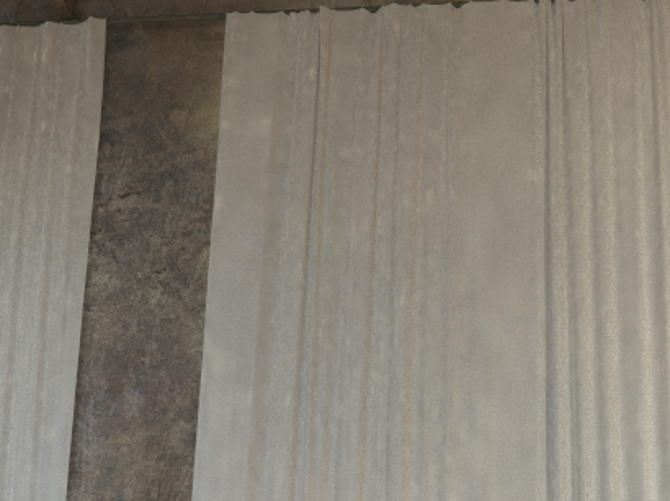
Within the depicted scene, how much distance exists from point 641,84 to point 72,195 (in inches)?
176

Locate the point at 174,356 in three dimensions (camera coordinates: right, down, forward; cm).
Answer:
(-121, 80, 1098)

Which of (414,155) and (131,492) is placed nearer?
(131,492)

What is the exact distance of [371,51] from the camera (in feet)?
39.1

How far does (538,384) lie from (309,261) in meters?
2.01

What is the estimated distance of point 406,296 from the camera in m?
10.7

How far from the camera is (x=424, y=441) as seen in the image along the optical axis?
10.2 m

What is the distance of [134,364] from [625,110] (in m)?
4.20

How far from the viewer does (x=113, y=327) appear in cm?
1118

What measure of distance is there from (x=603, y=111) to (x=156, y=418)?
162 inches

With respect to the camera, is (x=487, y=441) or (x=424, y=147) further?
(x=424, y=147)

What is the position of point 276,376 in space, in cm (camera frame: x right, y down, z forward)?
(-43, 92, 1066)

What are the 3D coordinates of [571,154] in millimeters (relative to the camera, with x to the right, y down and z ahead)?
(1790, -714, 11194)

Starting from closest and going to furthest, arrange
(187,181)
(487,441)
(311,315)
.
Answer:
(487,441)
(311,315)
(187,181)

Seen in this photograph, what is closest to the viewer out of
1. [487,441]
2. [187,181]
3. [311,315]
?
[487,441]

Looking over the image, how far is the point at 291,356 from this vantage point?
1062 centimetres

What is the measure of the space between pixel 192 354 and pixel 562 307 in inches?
110

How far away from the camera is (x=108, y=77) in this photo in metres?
12.3

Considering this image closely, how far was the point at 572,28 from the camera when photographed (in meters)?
11.8

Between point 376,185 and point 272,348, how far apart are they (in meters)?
1.54

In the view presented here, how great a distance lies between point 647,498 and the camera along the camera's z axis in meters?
9.73

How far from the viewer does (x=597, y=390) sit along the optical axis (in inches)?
403

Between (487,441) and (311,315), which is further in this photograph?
(311,315)
